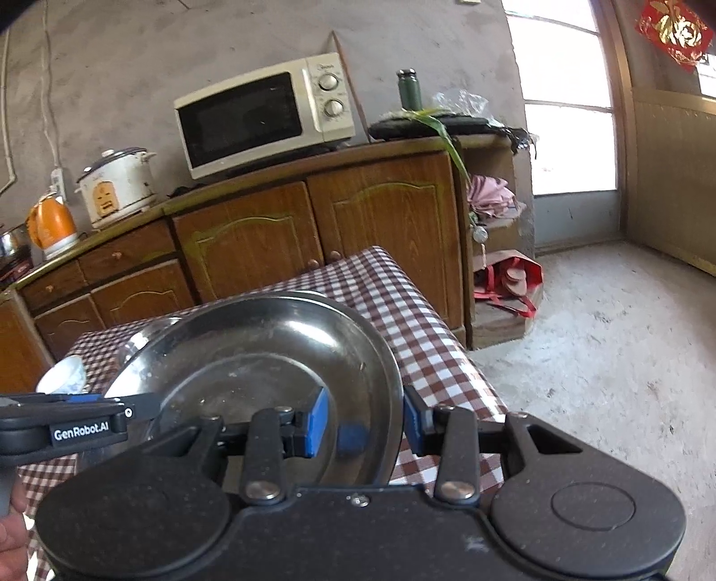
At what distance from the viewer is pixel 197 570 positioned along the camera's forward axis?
0.033 m

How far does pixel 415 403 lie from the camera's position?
111 millimetres

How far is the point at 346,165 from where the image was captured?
2.459 feet

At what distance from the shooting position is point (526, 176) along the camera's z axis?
1.288 m

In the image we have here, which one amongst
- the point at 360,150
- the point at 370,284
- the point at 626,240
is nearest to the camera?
the point at 370,284

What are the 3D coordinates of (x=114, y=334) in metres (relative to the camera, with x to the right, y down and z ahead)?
(-0.632, 0.056, 0.688)

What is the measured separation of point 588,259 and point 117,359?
199.4cm

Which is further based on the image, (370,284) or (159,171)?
(159,171)

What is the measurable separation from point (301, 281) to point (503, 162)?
965 millimetres

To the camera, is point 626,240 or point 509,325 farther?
point 626,240

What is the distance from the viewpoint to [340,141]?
827 millimetres

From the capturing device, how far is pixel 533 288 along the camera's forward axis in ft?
3.654

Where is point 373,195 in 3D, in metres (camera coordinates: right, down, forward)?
(0.035, -0.292, 0.793)

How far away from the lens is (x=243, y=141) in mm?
754

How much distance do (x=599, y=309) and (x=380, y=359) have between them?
135.1 centimetres

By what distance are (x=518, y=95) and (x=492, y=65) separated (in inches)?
6.98

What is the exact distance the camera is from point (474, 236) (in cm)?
82.4

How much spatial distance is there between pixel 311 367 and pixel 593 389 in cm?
96.9

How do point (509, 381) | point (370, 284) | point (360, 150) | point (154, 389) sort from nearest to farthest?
point (154, 389) → point (370, 284) → point (360, 150) → point (509, 381)

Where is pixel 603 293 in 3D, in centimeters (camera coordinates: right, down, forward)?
(107.9, -8.7, 118.8)

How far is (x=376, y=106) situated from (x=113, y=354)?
3.897 ft

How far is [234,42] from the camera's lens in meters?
0.895

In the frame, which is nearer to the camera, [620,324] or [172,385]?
[172,385]
